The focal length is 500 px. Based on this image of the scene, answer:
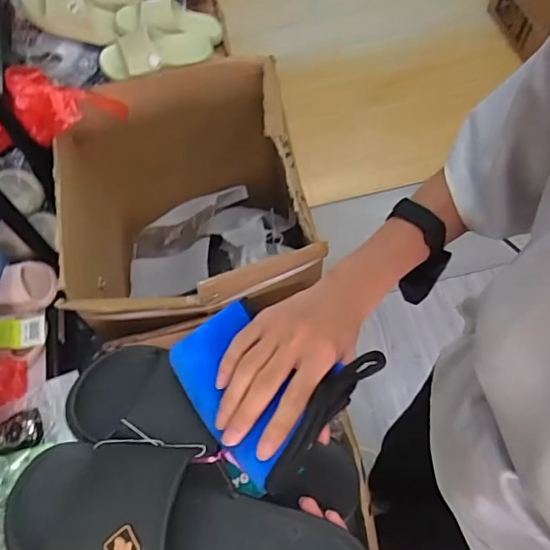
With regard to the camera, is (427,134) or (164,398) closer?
(164,398)

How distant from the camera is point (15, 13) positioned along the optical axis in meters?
1.08

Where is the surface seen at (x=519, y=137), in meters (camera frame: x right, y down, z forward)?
(0.202, -0.114, 0.416)

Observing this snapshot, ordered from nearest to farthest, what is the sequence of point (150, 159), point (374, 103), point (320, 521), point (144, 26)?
1. point (320, 521)
2. point (144, 26)
3. point (150, 159)
4. point (374, 103)

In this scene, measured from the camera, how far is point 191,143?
4.032ft

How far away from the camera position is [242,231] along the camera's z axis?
4.196 ft

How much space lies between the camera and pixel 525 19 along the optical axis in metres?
2.00

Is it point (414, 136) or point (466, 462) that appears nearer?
point (466, 462)

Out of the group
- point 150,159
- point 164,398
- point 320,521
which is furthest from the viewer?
point 150,159

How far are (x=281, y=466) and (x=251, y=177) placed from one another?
107.7cm

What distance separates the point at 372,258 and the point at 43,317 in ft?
2.29

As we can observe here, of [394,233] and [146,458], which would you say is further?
[394,233]

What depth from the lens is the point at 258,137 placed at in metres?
1.26

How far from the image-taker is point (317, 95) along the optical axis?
2.05m

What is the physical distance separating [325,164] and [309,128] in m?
0.19

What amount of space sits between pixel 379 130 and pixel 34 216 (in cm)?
158.0

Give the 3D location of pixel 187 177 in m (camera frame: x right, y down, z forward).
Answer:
(-0.230, -0.255, 1.323)

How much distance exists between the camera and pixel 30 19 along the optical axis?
40.81 inches

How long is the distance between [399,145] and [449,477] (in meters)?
1.91

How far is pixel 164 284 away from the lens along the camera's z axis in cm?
139.3

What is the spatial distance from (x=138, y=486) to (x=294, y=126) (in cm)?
189.7

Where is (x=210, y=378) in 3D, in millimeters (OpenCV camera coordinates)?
(-54, 86, 417)

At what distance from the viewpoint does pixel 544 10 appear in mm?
1814
